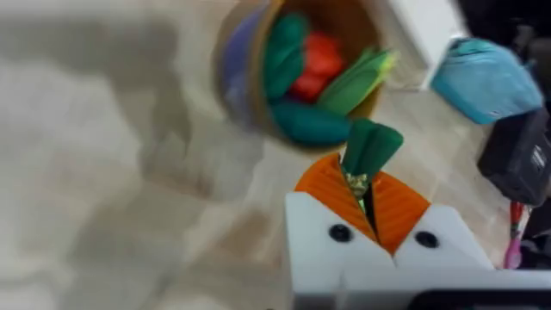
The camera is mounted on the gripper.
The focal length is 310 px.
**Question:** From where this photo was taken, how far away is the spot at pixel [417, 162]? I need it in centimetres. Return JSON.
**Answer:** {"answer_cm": 53.1}

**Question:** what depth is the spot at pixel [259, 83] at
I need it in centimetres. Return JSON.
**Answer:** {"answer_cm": 22.9}

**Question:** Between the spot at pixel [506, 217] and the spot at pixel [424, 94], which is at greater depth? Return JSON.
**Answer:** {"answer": "spot at pixel [506, 217]"}

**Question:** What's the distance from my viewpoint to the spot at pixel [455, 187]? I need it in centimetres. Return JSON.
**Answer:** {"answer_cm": 61.4}

